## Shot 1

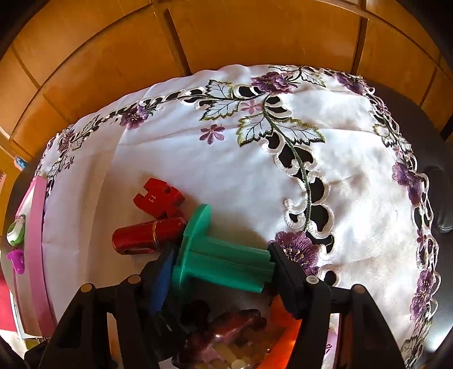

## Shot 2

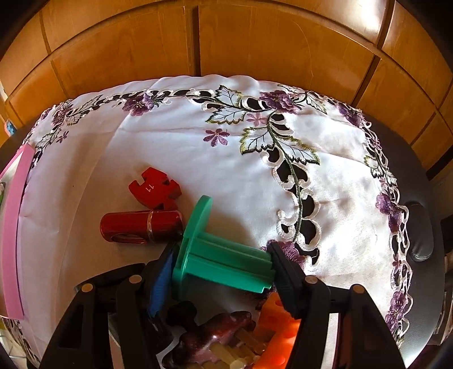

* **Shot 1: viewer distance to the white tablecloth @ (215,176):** 158 millimeters
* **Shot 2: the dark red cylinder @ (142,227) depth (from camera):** 115 millimeters
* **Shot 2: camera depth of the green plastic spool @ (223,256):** 98 millimeters
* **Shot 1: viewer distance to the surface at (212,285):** 121 millimeters
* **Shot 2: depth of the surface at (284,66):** 260 millimeters
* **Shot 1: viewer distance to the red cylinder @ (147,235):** 122 millimeters
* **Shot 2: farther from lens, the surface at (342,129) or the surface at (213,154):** the surface at (342,129)
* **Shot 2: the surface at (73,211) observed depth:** 135 millimeters
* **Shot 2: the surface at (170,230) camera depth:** 120 millimeters
